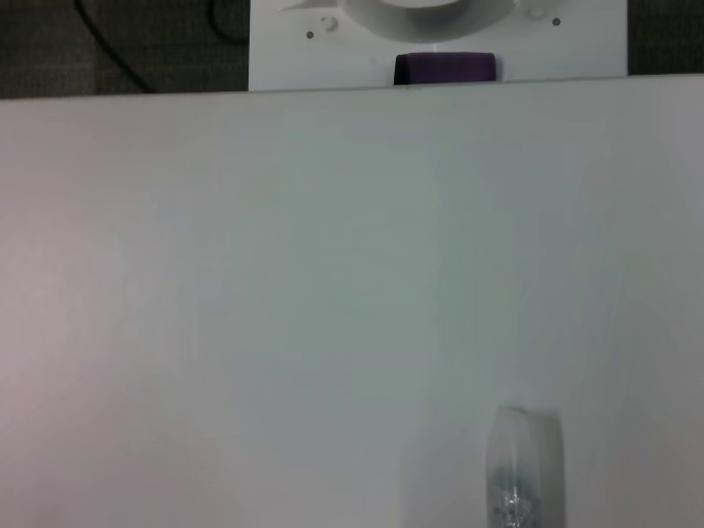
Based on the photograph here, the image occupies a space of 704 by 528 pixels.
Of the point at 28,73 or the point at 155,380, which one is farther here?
the point at 28,73

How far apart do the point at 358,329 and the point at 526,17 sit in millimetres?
652

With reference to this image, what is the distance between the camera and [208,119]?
0.737ft

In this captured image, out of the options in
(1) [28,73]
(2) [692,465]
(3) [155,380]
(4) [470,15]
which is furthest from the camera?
(1) [28,73]

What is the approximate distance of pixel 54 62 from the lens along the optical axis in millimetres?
1179

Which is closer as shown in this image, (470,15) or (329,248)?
(329,248)

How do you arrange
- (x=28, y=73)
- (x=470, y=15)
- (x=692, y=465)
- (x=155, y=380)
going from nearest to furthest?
(x=692, y=465) → (x=155, y=380) → (x=470, y=15) → (x=28, y=73)

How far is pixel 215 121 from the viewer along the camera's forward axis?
22.4 centimetres

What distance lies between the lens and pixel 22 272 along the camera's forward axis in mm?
231

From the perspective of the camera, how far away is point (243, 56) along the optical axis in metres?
1.117

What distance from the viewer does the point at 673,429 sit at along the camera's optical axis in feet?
0.649

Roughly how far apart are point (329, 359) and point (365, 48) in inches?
25.18

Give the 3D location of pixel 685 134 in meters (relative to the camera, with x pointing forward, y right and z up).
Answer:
(0.203, 0.102, 0.040)

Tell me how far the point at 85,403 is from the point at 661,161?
0.652 feet

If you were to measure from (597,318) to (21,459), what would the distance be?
0.632ft

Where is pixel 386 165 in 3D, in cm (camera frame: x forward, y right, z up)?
(21.5, 1.3, 3.3)

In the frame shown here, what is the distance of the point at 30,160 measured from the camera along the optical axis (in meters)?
0.233

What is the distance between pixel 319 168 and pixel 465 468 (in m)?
0.105

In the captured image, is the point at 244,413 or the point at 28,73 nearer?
the point at 244,413

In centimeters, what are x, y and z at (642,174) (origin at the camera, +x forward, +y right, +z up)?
(20.4, 9.0, 2.8)

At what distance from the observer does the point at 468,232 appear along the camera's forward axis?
0.210 metres

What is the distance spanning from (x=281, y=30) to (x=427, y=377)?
68.1 cm

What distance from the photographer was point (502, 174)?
21.0cm
